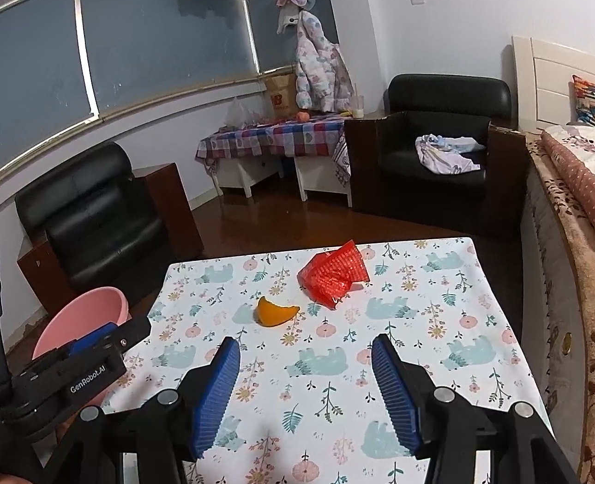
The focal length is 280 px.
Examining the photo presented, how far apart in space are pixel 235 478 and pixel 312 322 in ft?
0.662

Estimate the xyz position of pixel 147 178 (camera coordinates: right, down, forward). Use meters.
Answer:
(-0.688, -0.306, 1.154)

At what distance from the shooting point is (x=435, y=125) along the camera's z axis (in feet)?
4.690

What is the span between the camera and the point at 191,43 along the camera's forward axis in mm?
1773

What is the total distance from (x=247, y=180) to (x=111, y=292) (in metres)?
1.820

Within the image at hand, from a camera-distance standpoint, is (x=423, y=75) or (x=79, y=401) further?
(x=423, y=75)

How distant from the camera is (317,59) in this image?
5.154ft

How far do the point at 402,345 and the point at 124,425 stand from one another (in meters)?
0.279

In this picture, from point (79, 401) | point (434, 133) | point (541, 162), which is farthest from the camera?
point (434, 133)

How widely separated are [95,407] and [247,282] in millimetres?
363

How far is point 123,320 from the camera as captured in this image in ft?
1.113

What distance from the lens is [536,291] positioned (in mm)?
572

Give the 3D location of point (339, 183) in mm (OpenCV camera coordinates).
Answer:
(246, -349, 1653)

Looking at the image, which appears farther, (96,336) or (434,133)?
(434,133)

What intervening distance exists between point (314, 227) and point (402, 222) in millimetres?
484

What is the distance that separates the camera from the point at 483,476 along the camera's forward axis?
0.131 m

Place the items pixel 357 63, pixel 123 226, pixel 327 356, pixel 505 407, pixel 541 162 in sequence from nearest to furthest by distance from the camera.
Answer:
1. pixel 505 407
2. pixel 327 356
3. pixel 541 162
4. pixel 123 226
5. pixel 357 63

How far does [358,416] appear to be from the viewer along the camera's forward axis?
217 millimetres

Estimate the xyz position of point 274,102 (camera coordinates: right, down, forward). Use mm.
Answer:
(-173, -1024, 1899)

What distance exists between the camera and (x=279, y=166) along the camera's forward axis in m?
2.378

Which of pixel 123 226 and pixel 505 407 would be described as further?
pixel 123 226

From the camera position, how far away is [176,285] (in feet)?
1.454

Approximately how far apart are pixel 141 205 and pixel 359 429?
1448 mm
